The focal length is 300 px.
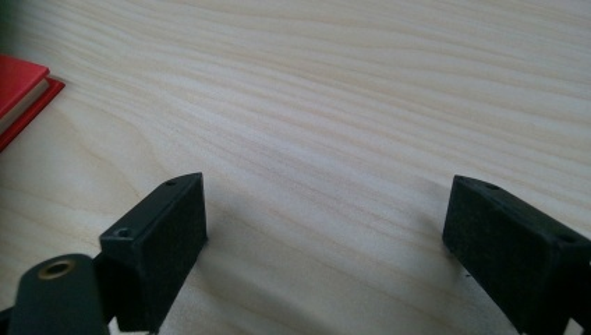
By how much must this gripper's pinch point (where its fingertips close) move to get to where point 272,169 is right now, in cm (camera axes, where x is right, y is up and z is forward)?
(-1.7, 0.6, 0.1)

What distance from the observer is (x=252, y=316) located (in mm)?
89

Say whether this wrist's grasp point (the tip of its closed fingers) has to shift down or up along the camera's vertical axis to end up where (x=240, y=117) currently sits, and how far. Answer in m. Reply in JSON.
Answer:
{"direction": "up", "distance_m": 0.027}

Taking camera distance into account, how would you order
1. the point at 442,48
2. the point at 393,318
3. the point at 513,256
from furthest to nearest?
1. the point at 442,48
2. the point at 393,318
3. the point at 513,256

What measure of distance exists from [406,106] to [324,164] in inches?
1.81

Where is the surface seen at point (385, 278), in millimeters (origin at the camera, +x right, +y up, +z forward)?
(28, -35, 94)

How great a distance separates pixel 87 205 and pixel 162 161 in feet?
0.096

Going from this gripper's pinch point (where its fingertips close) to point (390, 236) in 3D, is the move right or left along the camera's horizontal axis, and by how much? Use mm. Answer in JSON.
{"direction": "right", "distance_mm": 23}

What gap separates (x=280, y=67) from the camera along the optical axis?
14.0 cm

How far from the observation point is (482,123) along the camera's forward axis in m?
0.124

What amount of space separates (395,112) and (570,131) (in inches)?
2.78

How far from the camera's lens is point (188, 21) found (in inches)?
6.13

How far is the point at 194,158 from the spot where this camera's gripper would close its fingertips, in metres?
0.048

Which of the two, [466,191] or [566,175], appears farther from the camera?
[566,175]

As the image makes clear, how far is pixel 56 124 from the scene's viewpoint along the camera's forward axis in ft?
0.405

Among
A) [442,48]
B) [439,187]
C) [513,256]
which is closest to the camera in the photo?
[513,256]

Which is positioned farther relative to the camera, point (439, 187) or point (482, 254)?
point (439, 187)

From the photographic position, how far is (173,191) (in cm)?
7.3

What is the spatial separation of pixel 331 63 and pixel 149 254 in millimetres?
114

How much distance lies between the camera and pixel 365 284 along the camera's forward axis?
94mm

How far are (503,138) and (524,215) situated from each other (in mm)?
69

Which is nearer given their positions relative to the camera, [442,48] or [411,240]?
[411,240]

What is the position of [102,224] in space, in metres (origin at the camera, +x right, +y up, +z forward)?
(-0.066, -0.019, 0.103)

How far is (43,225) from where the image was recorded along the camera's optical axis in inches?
4.04

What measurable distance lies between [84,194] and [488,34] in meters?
0.195

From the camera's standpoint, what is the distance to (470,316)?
89 millimetres

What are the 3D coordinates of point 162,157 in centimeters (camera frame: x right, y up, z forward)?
(-5.1, 0.4, 11.6)
